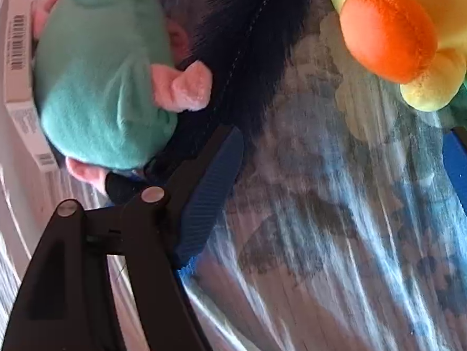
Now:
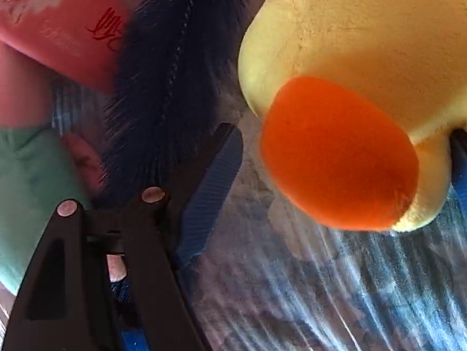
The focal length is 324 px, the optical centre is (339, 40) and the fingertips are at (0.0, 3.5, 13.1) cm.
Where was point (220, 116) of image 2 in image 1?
[308, 13]
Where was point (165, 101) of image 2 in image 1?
out of view
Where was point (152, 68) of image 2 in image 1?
out of view
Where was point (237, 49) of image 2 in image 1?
out of view
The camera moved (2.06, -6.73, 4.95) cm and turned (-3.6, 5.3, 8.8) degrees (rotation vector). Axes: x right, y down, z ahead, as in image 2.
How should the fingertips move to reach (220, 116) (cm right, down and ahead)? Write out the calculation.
Same point in image 1: (308, 13)
Lens distortion: noticeable, but triangulation still works here
Corrected for the turn = (308, 13) rotated by (3.6, -5.3, -8.8) degrees = (272, -1)
Parallax in y = -1 − 116 = -117 px
Pixels from centre = -1 − 40 = -41 px
Depth = (focal length × move down − pixels from centre × move ahead) ÷ parallax = (324 × (-6.73) − (-41) × 4.95) ÷ (-117) = (-2180.52 − (-202.95)) ÷ (-117) = -1977.57 ÷ (-117) = 16.9 cm
Right of the camera ≈ -6.7 cm
Down from the camera ≈ 4.2 cm
From the fingertips = (right, down, depth) − fingertips = (-6.7, 4.2, 16.9) − (0.0, 3.5, 13.1) = (-6.7, 0.7, 3.8) cm
Would the fingertips close on that exact spot? no
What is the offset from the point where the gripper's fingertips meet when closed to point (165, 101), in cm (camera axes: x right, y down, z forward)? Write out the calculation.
Same point in image 1: out of view, so can't triangulate
Depth by eye ≈ 15.1 cm
Right of the camera ≈ -9.2 cm
Down from the camera ≈ 3.2 cm
From the fingertips = (right, down, depth) − fingertips = (-9.2, 3.2, 15.1) − (0.0, 3.5, 13.1) = (-9.2, -0.3, 2.0) cm
Would the fingertips close on that exact spot? no
